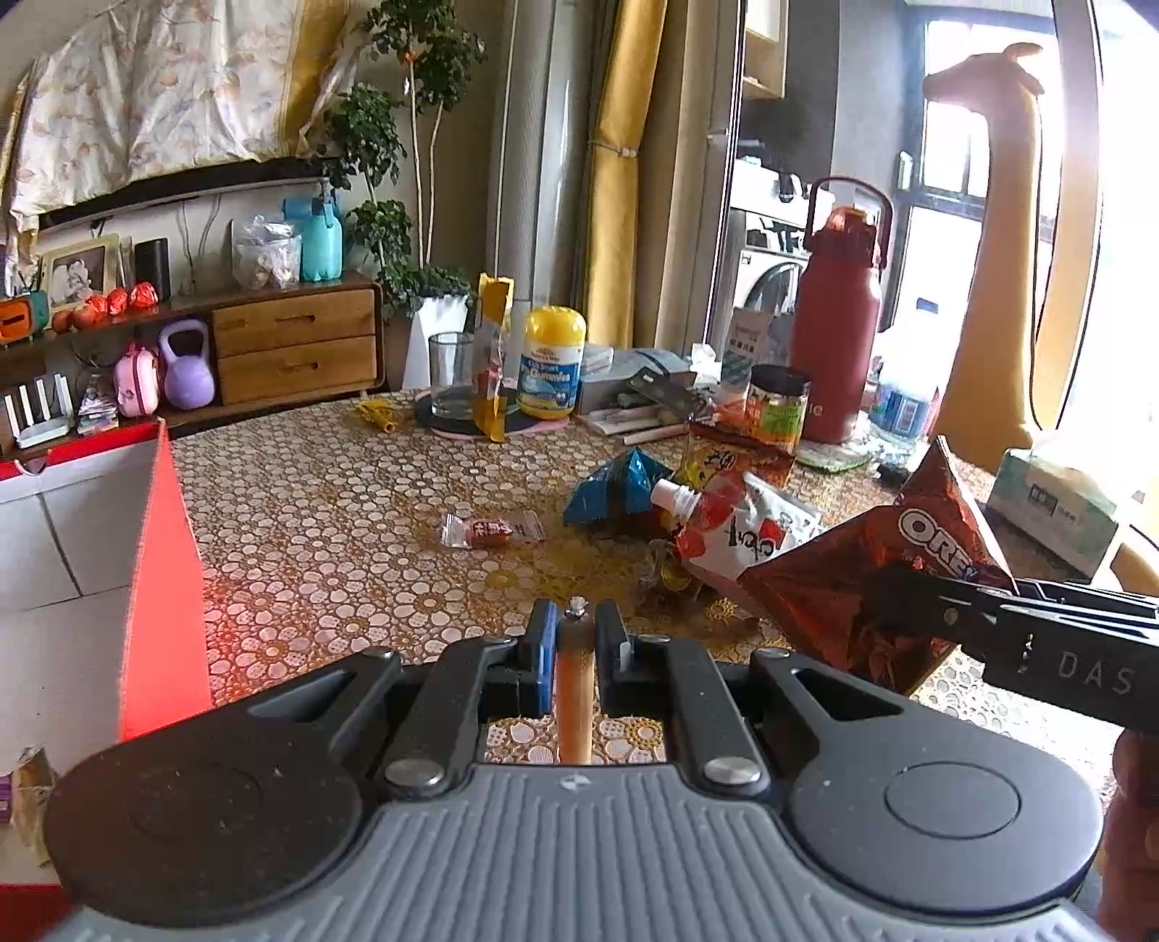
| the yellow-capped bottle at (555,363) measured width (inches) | 2.3 |
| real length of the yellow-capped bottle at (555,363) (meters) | 0.114 |
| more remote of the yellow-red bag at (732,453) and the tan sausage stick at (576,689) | yellow-red bag |
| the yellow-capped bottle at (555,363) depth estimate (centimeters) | 51.2 |
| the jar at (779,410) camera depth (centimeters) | 48.1 |
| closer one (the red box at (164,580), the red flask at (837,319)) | red box |
